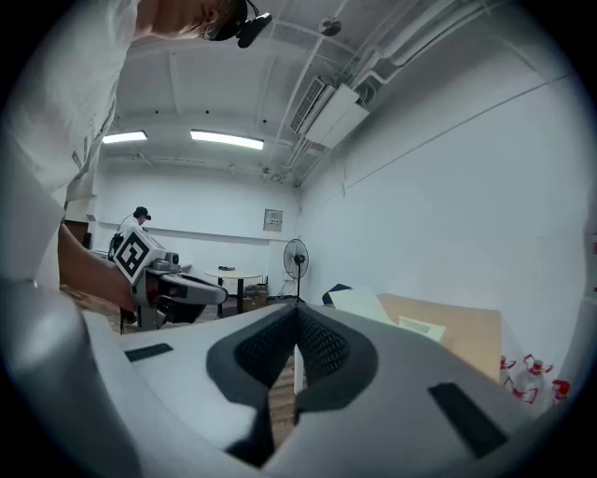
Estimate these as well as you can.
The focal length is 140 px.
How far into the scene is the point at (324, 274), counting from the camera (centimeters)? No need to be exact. 233 cm
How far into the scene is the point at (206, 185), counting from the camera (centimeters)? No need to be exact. 290 cm
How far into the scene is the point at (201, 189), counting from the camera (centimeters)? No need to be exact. 285 cm
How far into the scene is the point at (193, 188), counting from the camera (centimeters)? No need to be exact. 278 cm
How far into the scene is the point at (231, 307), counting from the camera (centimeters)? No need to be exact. 231 cm
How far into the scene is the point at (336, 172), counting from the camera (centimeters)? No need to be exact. 228 cm
